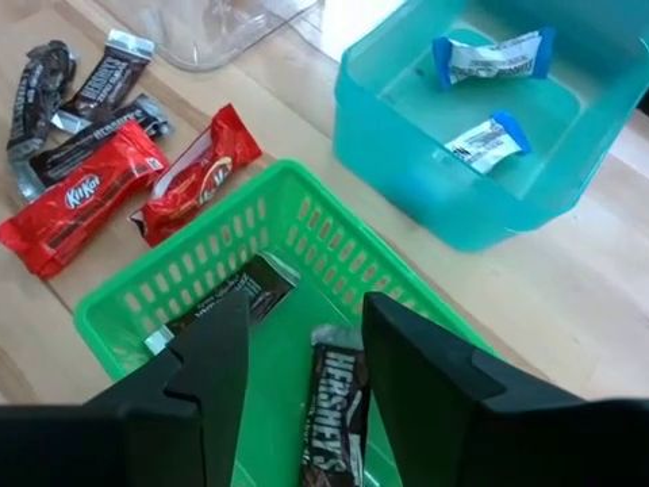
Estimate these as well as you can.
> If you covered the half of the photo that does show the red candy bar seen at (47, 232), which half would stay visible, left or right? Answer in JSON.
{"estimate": "right"}
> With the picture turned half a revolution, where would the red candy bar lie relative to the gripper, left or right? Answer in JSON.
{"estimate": "right"}
